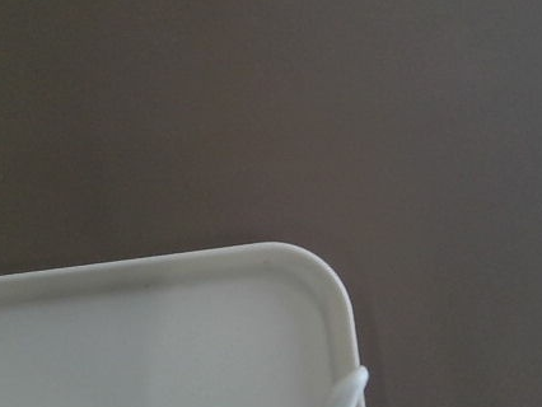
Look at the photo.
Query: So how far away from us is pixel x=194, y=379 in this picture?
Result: 24.0 centimetres
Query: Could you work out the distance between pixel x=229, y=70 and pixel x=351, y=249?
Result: 9.9 centimetres
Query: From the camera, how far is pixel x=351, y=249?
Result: 26.1 centimetres
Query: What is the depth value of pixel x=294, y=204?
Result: 26.4 centimetres
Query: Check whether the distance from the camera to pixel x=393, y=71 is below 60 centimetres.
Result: Yes
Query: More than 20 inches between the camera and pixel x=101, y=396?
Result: No
